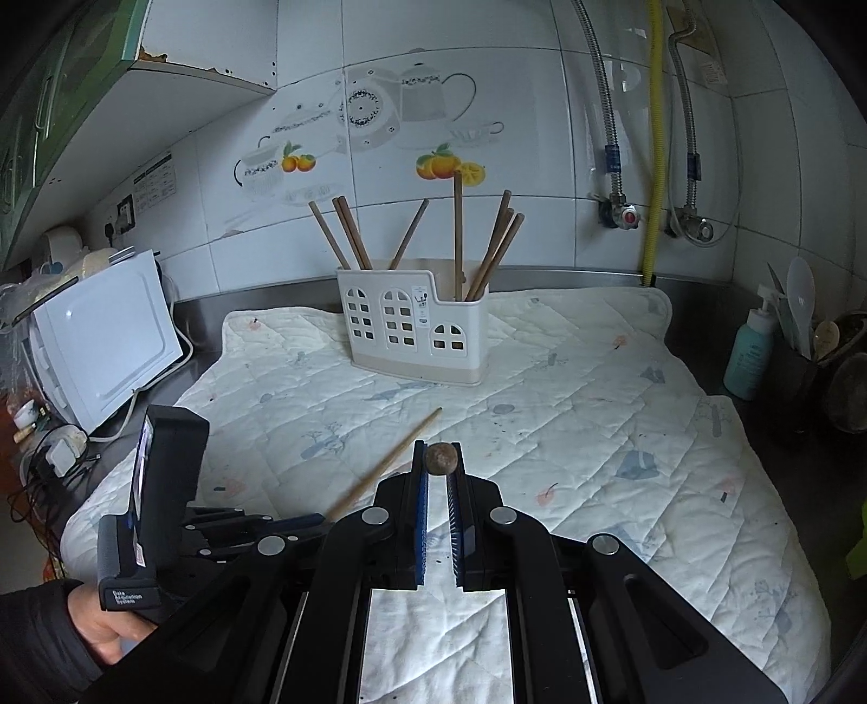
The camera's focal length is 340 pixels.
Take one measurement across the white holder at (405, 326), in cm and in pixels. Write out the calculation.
Real size: about 15.7 cm
Edges: (412, 259), (412, 378)
Size in pixels = 378 - 259 = 119 px
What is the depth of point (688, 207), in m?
0.342
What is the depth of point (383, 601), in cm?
18.1
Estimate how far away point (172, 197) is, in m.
0.474
